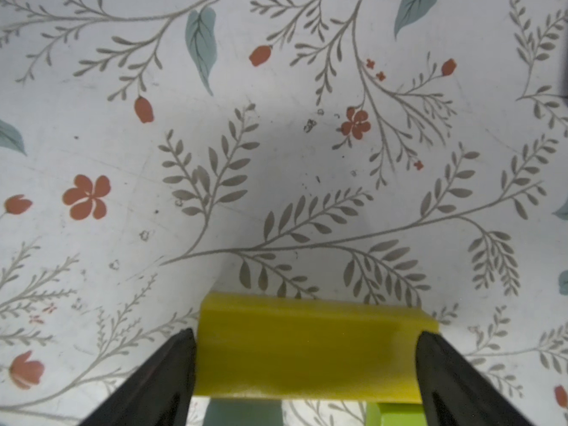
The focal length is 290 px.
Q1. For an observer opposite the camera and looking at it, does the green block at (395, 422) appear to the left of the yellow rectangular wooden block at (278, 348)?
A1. yes

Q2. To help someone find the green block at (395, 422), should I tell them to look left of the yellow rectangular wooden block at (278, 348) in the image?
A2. no

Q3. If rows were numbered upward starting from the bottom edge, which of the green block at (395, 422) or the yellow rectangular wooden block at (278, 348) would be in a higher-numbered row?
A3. the yellow rectangular wooden block

